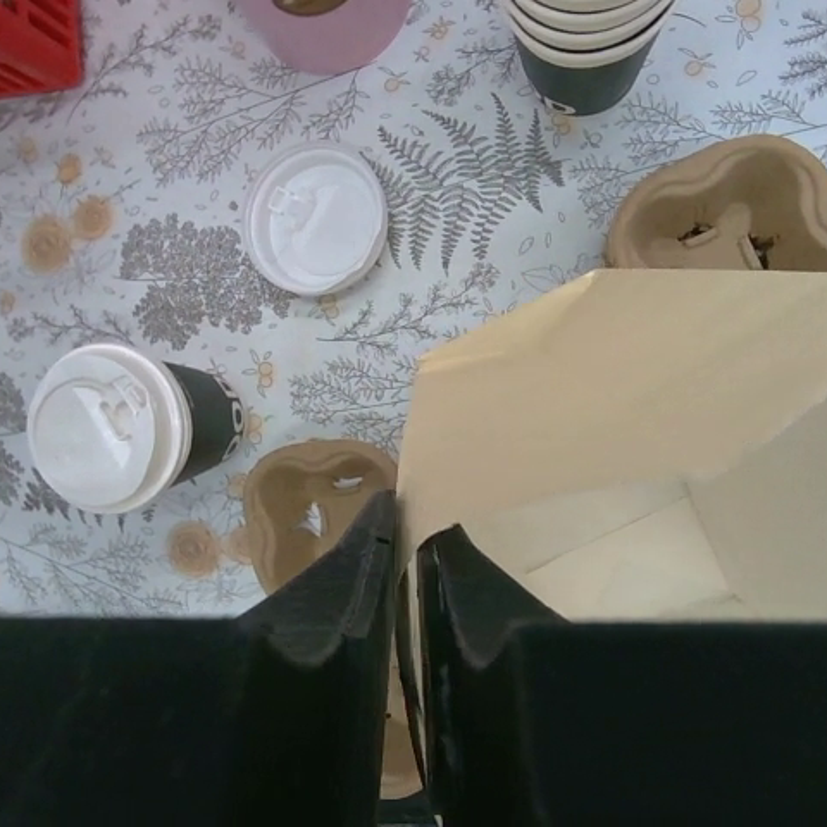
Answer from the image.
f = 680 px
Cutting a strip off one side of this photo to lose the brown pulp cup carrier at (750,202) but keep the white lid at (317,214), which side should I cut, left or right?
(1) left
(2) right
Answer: 2
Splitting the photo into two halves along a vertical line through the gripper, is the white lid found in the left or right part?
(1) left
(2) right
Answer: 1
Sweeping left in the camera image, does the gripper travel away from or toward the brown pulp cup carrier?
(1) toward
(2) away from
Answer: 2
